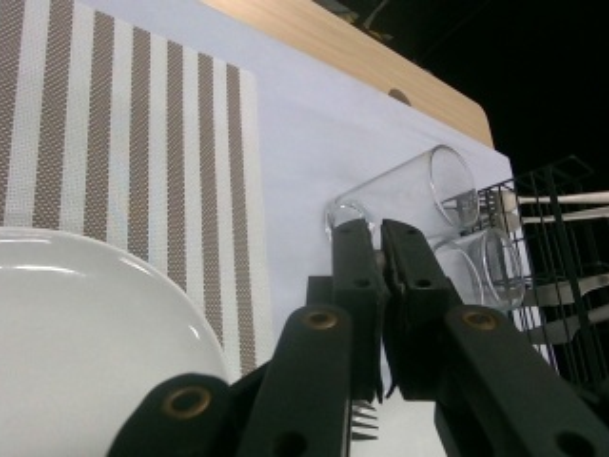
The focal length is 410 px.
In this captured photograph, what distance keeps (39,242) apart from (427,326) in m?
0.19

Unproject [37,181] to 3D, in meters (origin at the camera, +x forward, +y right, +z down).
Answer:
(0.224, -0.139, -0.024)

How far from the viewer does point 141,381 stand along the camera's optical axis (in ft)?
0.74

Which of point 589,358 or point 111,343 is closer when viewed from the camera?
point 111,343

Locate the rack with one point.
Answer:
(558, 248)

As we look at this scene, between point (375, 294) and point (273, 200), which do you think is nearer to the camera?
point (375, 294)

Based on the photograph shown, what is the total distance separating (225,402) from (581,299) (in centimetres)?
37.8

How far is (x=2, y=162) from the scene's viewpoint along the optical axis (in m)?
0.22

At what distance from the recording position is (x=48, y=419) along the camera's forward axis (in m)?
0.20

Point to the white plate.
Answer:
(54, 334)

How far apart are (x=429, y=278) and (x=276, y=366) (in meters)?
0.04

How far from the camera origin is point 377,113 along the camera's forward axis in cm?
44.6

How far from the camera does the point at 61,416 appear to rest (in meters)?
0.20

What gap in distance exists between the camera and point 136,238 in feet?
0.81

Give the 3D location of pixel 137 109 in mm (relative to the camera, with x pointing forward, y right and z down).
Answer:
(270, -105, -76)

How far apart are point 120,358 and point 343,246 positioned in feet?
0.58

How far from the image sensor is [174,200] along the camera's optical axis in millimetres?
269

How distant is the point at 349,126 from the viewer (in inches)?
16.07

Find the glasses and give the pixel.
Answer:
[448,185]

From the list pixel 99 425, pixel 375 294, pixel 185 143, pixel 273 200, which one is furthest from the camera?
pixel 273 200
